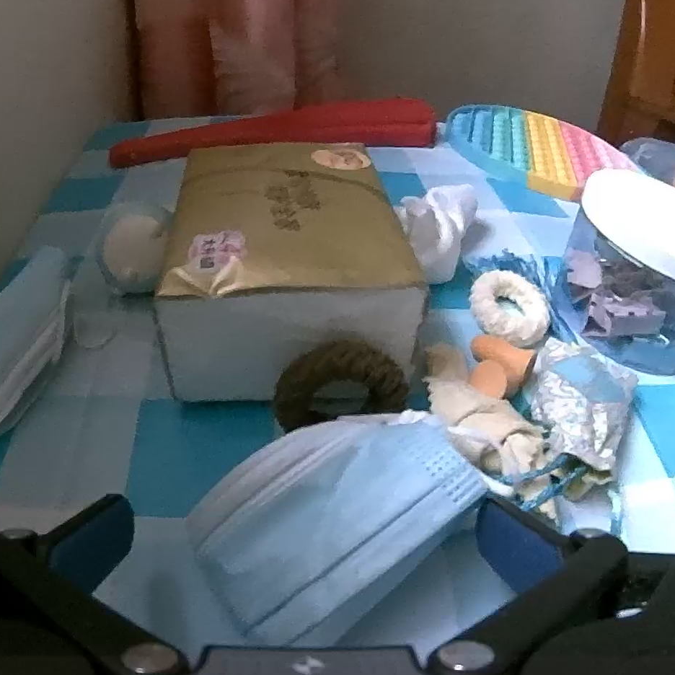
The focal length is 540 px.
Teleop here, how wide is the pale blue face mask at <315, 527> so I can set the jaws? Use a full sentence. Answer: The width of the pale blue face mask at <315, 527> is 55 mm.
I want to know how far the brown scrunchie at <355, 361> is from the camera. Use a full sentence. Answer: In this image, the depth of the brown scrunchie at <355, 361> is roughly 193 mm.
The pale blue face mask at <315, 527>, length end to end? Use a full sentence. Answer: The physical length of the pale blue face mask at <315, 527> comes to roughly 81 mm.
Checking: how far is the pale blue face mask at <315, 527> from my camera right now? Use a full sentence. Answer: The distance between the camera and the pale blue face mask at <315, 527> comes out to 145 mm.
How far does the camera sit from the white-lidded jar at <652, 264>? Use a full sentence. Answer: The distance between the camera and the white-lidded jar at <652, 264> comes out to 206 mm.
